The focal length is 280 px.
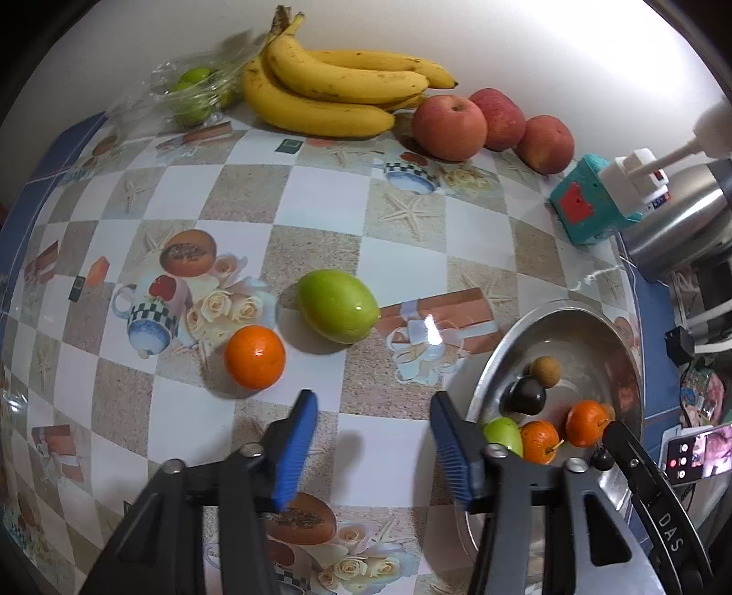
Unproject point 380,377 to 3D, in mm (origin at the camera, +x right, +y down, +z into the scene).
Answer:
(6, 35, 178)

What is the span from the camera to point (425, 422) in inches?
6.89

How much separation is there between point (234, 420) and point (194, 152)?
0.250 metres

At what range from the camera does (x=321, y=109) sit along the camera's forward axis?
0.648ft

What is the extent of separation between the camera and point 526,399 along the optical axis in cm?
16.9

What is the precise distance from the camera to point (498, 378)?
181 mm

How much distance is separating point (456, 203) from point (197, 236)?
217 mm

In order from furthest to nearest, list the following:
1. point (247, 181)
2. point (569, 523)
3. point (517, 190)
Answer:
point (517, 190)
point (247, 181)
point (569, 523)

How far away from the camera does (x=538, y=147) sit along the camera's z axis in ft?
0.785

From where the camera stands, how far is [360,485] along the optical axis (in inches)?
6.20

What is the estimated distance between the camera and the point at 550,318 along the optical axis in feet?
0.593

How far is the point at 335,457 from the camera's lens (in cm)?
16.1

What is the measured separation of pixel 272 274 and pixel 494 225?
19.3 centimetres

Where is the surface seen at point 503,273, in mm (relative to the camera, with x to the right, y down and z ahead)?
(111, -41, 214)

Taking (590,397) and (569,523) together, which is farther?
(590,397)

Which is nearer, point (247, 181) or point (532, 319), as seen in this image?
point (532, 319)

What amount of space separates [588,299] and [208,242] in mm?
356
